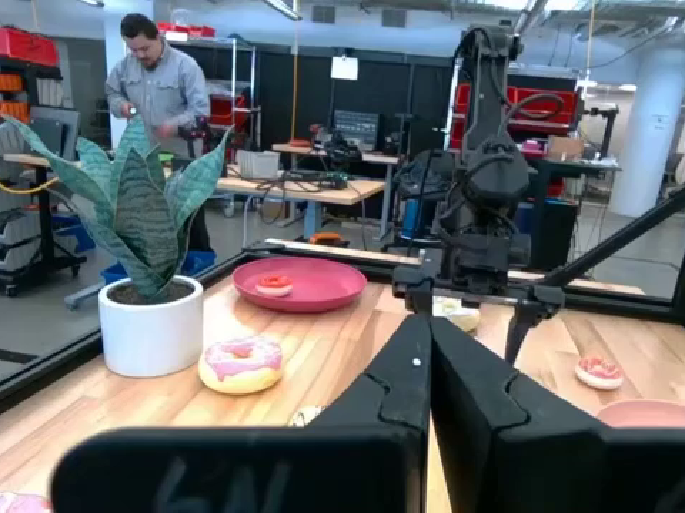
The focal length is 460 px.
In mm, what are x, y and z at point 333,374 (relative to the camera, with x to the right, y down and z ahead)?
(-9, 124, 490)

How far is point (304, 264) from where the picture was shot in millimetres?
784

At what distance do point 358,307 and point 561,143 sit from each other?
3098 mm

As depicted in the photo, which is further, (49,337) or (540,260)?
(540,260)

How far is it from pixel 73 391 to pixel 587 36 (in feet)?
16.618

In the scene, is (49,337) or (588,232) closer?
(49,337)

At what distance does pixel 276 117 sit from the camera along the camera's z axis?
4222 millimetres

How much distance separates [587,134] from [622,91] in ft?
4.764

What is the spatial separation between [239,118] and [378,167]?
4.165 ft

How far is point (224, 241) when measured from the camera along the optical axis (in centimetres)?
337.2

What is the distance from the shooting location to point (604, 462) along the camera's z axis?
3.3 cm

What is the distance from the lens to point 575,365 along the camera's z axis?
530mm

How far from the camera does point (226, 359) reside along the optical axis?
0.455 metres

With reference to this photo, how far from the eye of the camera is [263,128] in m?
4.257

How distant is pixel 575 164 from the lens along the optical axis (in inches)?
121.74

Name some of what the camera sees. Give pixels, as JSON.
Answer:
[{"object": "person", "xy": [156, 86]}]

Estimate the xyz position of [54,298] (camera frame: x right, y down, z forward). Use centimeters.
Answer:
(-168.1, 24.8, 287.1)

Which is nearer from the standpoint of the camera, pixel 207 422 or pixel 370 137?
pixel 207 422
